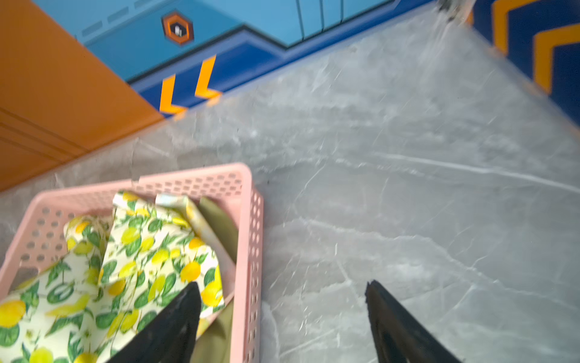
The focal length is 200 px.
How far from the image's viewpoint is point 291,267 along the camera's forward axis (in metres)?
0.249

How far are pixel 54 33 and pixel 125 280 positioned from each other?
1.097ft

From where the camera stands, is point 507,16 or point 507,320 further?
point 507,16

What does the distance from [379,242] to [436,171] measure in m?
0.108

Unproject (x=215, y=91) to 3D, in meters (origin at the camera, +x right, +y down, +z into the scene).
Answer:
(-0.140, -0.166, 0.421)

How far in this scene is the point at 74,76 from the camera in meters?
0.337

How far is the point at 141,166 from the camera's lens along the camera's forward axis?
383 mm

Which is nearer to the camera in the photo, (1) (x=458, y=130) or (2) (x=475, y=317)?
(2) (x=475, y=317)

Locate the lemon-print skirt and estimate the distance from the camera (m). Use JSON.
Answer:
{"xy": [141, 258], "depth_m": 0.244}

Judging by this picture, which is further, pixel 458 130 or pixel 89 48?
pixel 89 48

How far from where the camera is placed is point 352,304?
0.718ft

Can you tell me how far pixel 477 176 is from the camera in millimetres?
232

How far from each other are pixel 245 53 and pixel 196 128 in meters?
0.157

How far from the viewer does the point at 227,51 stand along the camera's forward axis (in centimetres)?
36.4

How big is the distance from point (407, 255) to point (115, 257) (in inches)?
13.50

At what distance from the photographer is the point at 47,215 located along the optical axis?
0.310m

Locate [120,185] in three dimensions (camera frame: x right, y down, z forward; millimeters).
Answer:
(-217, 11, 270)

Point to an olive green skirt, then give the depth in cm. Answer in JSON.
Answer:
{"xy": [219, 226], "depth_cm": 28.2}

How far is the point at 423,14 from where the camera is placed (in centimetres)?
34.0
